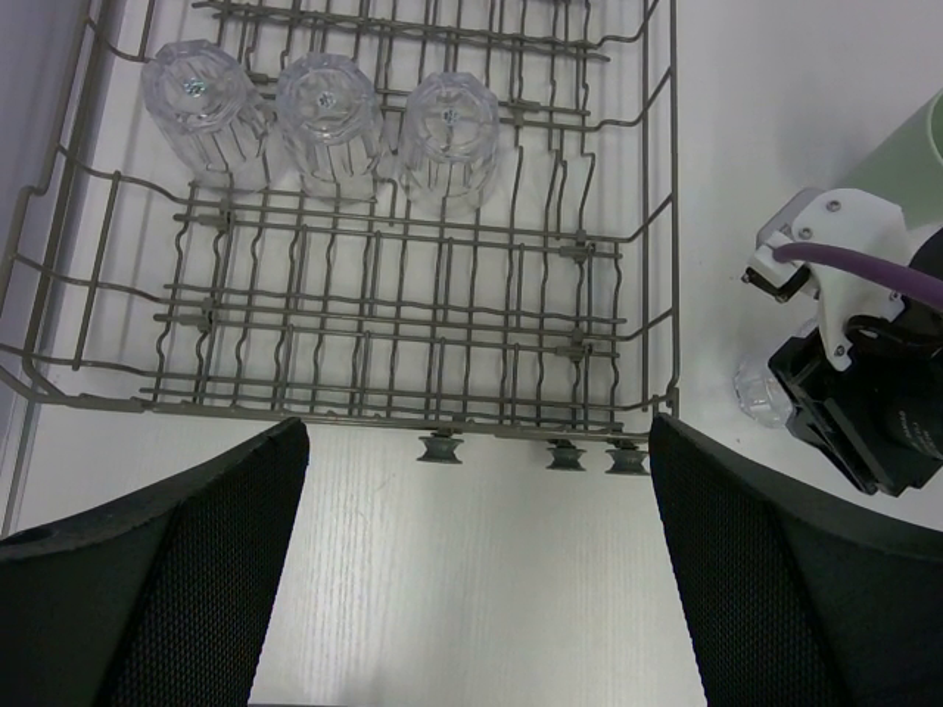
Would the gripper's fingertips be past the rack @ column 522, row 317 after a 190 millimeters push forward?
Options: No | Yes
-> No
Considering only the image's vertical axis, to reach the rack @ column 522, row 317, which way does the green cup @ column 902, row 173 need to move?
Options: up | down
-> down
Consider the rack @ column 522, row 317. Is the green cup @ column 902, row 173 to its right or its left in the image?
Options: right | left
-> right
